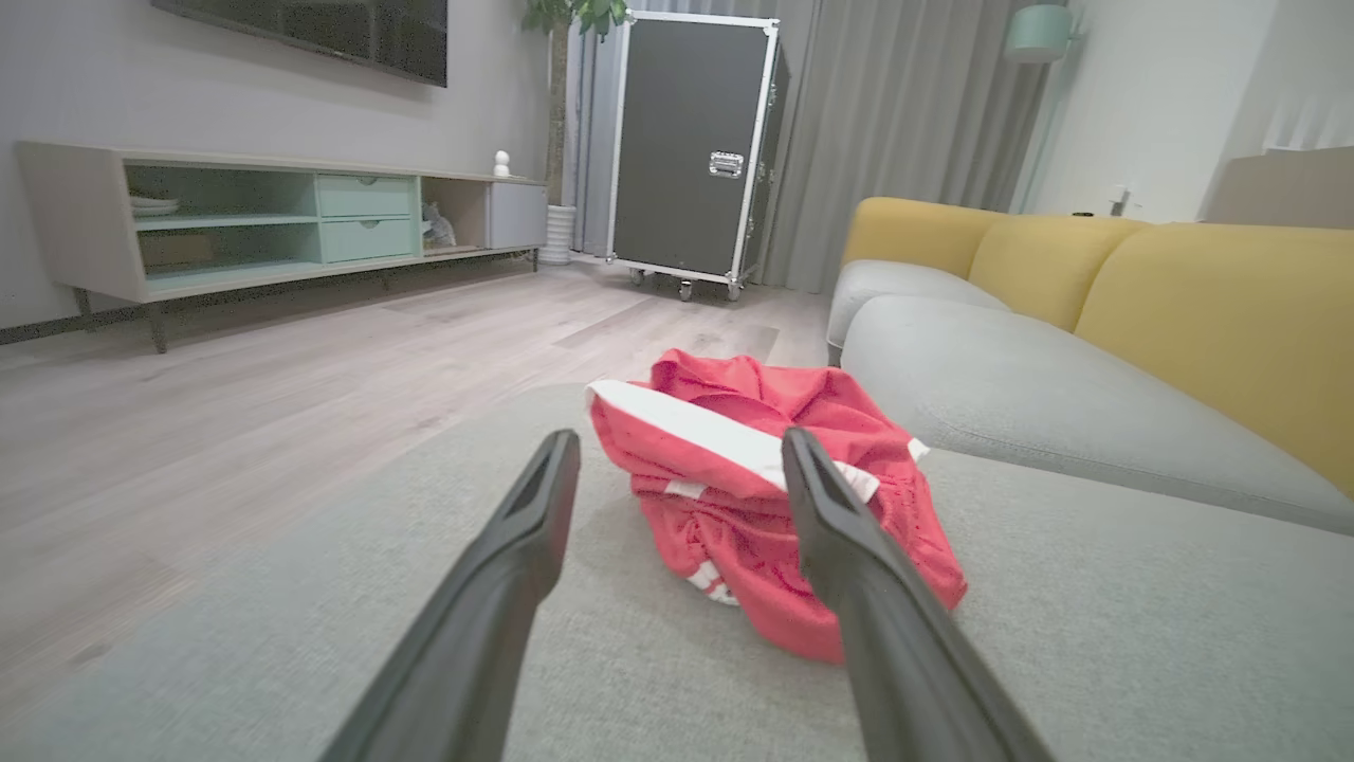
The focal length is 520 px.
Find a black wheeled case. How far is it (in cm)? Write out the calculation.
Position in the image: (693, 149)
Endpoints: (612, 149), (763, 162)
Size in pixels = sqrt((763 - 612)^2 + (162 - 149)^2) = 152 px
Actual size ≈ 74.3 cm
Distance = focal length * actual size / size in pixels = 520 * 74.3 / 152 = 254.2 cm
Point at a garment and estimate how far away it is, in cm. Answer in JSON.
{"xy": [740, 477], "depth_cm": 23.1}
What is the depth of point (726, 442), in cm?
24.2
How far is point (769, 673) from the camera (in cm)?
21.8
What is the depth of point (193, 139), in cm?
151.6
